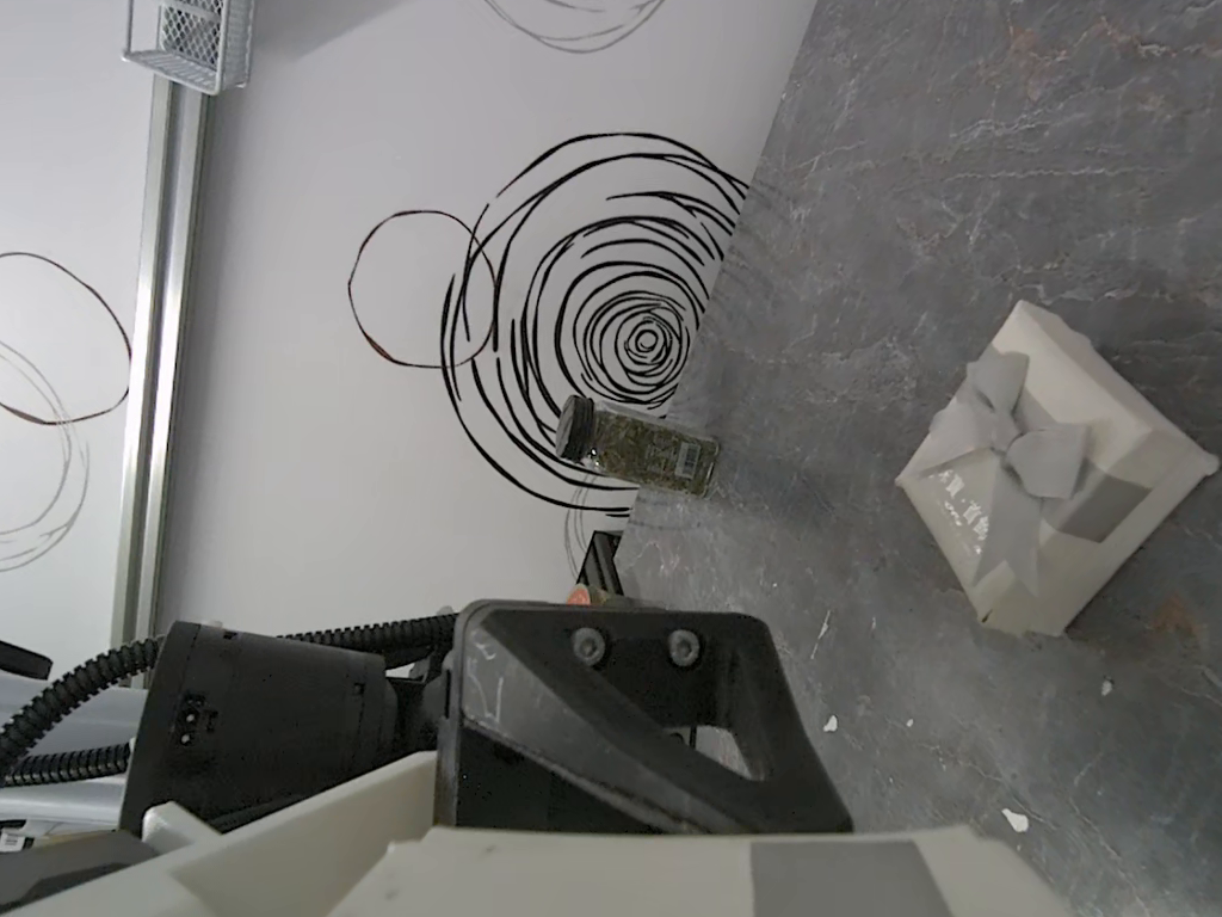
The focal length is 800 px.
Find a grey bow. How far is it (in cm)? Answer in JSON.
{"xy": [1043, 455], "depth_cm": 23.7}
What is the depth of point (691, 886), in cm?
7.9
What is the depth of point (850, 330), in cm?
43.7
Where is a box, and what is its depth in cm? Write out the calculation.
Location: (1074, 529)
Endpoints: (952, 406), (1123, 562)
Size in the image = sqrt((1123 - 952)^2 + (562 - 406)^2) = 231 px
True size ≈ 7.2 cm
Distance from the camera = focal length * true size / size in the image = 800 * 7.2 / 231 = 24.9 cm
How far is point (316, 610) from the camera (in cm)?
74.3
